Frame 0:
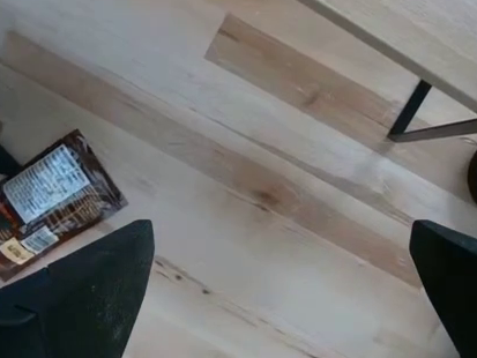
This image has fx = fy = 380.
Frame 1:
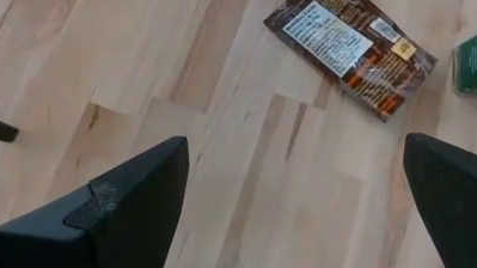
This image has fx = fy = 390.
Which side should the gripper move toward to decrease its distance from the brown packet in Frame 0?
Left.

